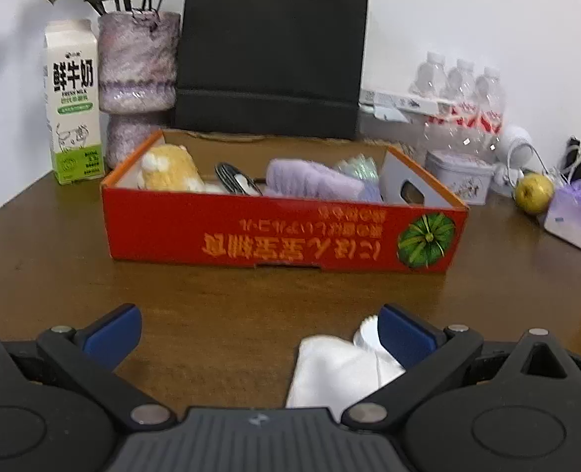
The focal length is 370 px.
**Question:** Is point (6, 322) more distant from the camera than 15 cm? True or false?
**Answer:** true

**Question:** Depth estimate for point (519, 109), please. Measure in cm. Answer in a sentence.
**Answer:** It's roughly 61.7 cm from the lens.

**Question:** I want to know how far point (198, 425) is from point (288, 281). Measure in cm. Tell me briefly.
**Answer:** 25.9 cm or so.

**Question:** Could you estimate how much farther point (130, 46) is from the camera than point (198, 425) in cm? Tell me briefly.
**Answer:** Estimated 35.9 cm.

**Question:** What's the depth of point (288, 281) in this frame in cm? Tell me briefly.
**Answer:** 31.5 cm, roughly.

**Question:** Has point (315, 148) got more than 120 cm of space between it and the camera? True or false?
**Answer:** false

